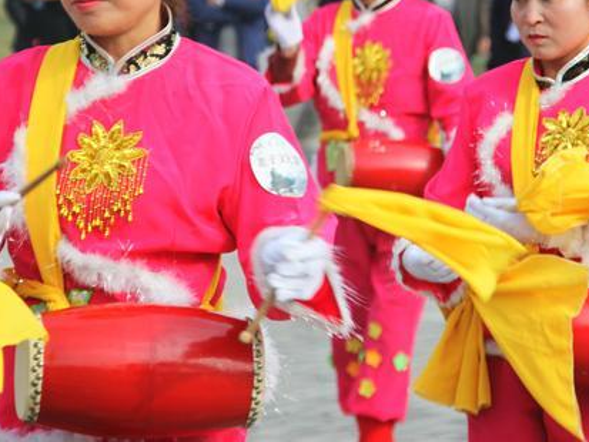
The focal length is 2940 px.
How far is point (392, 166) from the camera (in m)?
10.027
